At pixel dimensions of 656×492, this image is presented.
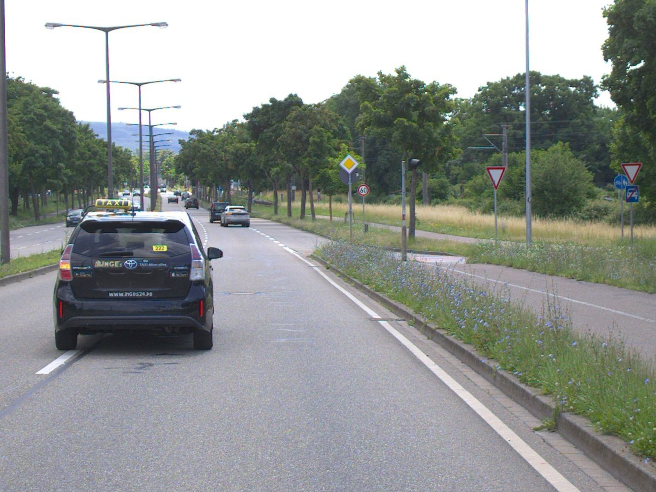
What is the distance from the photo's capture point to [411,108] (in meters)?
71.1

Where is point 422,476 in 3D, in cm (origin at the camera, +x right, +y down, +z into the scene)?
(56, 135, 917)

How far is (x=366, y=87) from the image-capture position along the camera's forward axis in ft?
238

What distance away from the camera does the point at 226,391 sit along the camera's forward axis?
44.0ft

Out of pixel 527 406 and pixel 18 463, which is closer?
pixel 18 463

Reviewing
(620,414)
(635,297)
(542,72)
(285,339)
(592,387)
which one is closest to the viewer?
(620,414)

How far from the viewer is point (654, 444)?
894 centimetres

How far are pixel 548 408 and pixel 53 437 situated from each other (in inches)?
147

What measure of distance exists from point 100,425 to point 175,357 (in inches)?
205

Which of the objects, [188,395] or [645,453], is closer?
[645,453]

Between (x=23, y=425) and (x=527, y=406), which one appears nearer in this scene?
(x=23, y=425)

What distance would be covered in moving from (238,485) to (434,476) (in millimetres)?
1181

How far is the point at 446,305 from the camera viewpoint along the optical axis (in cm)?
2124

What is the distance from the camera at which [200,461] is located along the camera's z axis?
9595mm

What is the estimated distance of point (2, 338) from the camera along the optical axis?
18.9 metres

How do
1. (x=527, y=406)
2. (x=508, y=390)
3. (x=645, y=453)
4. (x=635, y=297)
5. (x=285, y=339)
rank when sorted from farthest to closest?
1. (x=635, y=297)
2. (x=285, y=339)
3. (x=508, y=390)
4. (x=527, y=406)
5. (x=645, y=453)

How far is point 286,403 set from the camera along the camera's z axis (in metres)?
12.6

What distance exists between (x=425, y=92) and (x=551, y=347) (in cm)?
5846

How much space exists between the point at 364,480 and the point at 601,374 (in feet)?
9.97

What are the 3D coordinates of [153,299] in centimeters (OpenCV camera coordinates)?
(-180, 55, 1594)

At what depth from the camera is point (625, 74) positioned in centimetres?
5414

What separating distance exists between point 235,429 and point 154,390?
2563mm

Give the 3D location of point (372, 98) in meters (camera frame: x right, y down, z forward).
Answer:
(2.07, -6.85, 72.43)
